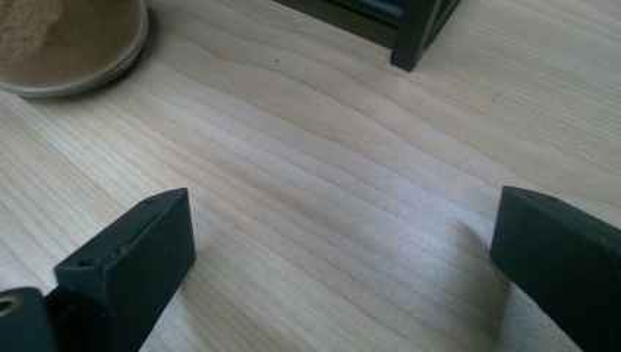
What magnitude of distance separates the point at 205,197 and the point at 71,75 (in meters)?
0.094

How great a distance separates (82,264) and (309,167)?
0.318ft

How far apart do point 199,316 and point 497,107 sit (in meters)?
0.166

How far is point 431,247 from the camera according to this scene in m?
0.130

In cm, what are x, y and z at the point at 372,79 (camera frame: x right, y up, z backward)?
(3.4, 5.2, -16.9)

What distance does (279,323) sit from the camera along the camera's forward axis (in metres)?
0.118

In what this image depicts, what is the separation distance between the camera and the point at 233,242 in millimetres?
131

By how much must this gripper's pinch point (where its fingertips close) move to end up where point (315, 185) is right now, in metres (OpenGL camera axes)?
(-0.006, 0.005, -0.029)

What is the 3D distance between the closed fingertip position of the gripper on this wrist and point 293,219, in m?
0.029

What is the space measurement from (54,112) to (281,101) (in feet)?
0.384

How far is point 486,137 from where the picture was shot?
15.1 cm

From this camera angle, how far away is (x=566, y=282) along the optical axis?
7.0 centimetres

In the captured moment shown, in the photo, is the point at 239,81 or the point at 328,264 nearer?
the point at 328,264

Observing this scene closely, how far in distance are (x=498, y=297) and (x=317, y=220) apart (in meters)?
0.076

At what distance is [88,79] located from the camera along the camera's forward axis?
0.159m

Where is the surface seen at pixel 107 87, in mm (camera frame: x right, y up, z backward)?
(-109, 49, -170)

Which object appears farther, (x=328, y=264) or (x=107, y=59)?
(x=107, y=59)

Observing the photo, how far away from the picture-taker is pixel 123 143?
0.153 m

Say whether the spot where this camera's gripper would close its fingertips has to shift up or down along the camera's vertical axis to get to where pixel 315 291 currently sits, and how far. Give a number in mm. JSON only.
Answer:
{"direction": "down", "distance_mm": 35}

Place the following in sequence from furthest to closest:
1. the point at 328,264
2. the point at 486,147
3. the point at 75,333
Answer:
1. the point at 486,147
2. the point at 328,264
3. the point at 75,333

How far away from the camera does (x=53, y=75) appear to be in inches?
5.97

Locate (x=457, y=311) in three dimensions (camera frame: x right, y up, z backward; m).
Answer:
(0.056, -0.050, -0.119)

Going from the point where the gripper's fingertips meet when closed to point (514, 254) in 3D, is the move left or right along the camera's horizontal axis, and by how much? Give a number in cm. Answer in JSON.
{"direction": "right", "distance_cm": 4.6}

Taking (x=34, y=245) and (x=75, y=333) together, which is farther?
(x=34, y=245)

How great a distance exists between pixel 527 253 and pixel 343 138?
0.294ft

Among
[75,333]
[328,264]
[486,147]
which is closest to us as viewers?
[75,333]

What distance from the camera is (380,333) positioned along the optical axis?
4.57 inches
